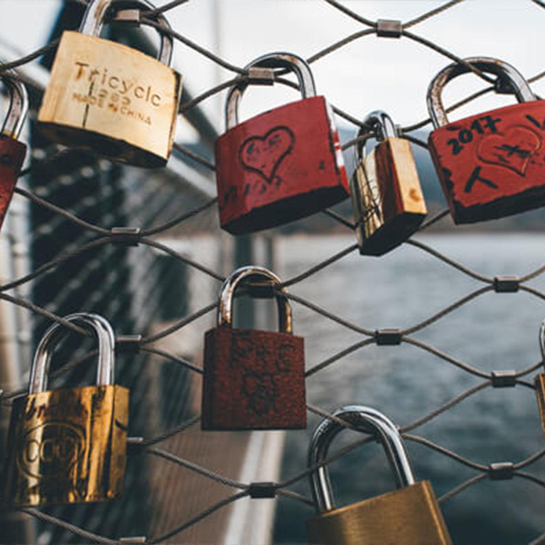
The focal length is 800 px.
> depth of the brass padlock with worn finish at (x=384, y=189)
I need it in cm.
24.0
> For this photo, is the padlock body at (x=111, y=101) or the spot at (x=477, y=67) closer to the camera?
padlock body at (x=111, y=101)
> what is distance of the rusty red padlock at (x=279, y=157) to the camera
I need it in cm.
23.9
